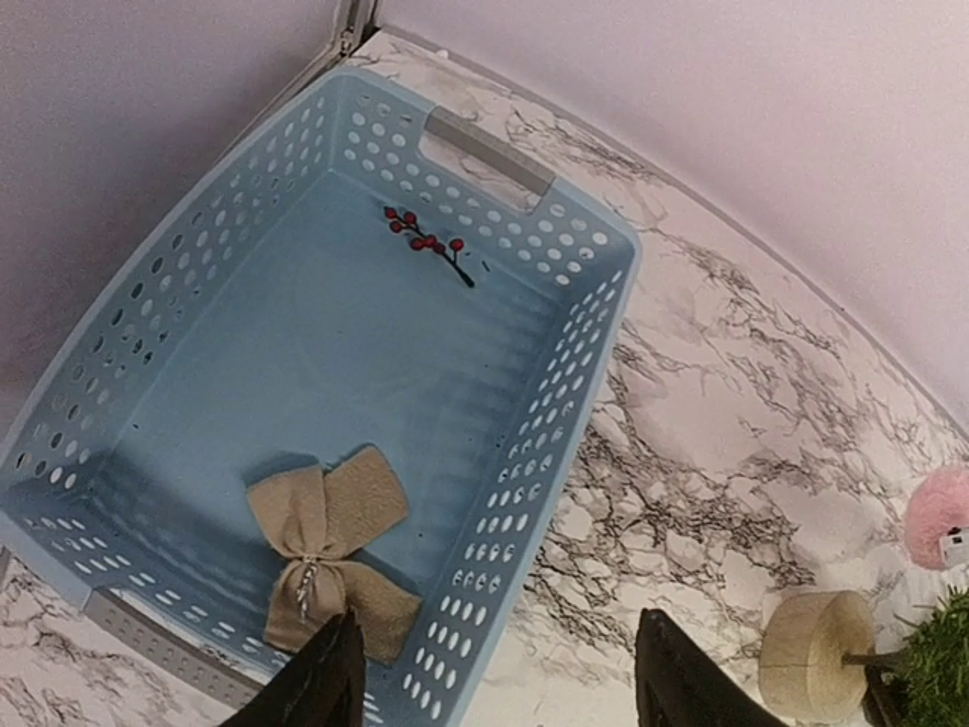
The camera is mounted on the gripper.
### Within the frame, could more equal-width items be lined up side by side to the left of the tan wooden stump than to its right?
yes

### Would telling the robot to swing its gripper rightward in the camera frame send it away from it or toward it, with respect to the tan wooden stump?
toward it

